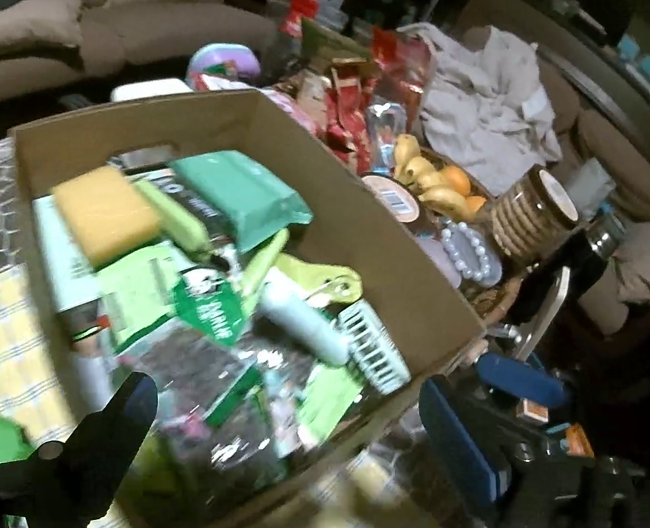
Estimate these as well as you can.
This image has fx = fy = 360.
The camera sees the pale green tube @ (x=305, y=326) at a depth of 10 inches.
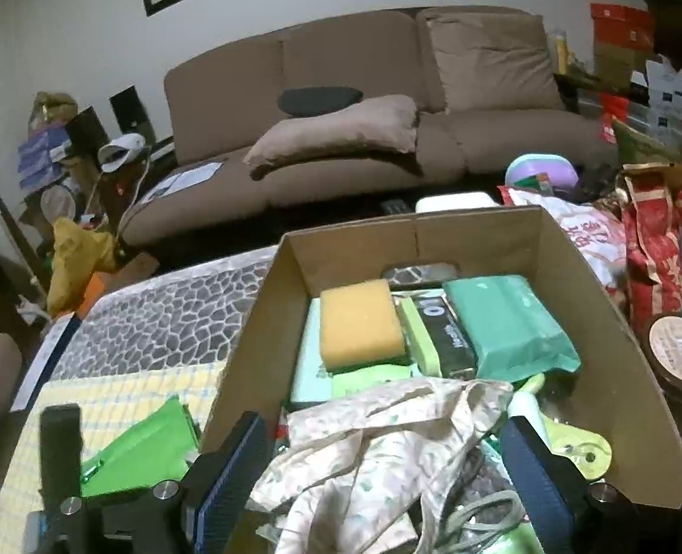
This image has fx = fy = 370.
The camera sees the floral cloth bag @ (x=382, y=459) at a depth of 7 inches.
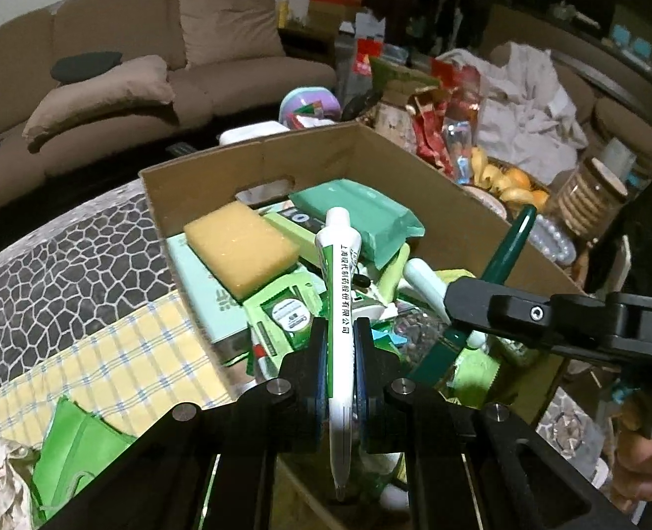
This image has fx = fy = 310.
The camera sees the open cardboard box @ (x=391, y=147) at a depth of 13 inches.
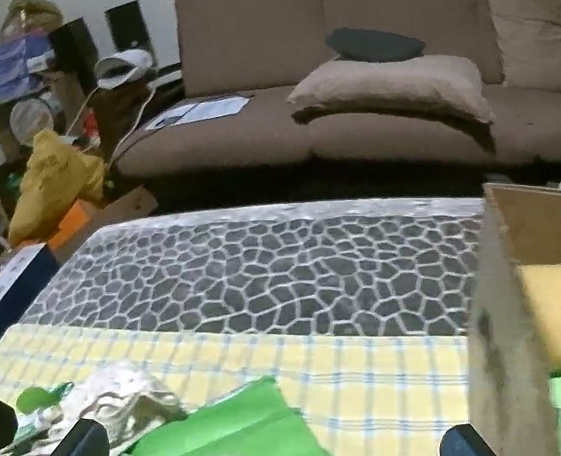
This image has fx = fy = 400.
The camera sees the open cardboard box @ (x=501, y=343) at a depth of 9 inches.
